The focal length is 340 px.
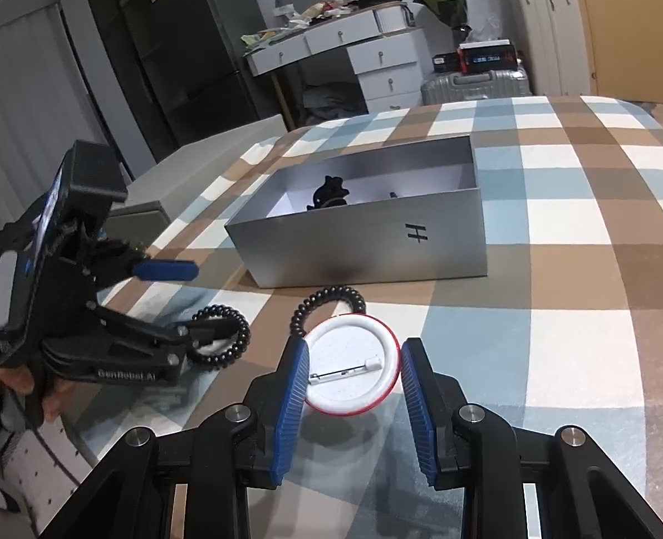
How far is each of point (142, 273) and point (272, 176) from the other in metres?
0.14

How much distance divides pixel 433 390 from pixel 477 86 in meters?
1.41

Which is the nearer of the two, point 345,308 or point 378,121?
point 345,308

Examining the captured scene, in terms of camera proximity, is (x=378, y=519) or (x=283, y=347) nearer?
(x=378, y=519)

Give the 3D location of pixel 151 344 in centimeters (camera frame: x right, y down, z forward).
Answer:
(-10.9, 4.5, 18.4)

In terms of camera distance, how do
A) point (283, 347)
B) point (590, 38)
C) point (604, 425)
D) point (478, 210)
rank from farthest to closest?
point (590, 38) → point (283, 347) → point (478, 210) → point (604, 425)

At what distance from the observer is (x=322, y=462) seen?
149mm

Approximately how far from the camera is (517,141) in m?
0.34

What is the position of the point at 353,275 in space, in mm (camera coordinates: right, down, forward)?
(15, 4, 238)

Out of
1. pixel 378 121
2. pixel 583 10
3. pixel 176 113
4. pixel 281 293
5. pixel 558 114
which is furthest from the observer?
pixel 176 113

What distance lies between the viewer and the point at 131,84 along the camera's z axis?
213.4 centimetres

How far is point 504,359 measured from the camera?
156 millimetres

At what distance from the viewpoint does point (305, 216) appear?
0.711 ft

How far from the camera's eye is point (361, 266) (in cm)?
23.1

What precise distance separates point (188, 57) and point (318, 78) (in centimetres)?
88.6

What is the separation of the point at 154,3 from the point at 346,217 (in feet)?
8.14

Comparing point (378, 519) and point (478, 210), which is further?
point (478, 210)

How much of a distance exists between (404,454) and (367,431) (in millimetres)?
23

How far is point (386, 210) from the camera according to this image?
0.20 meters

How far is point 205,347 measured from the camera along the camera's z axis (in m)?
0.24

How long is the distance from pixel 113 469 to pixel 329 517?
107mm

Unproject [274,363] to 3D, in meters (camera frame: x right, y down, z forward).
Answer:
(-0.037, 0.060, 0.212)

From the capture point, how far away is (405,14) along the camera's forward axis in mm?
1327
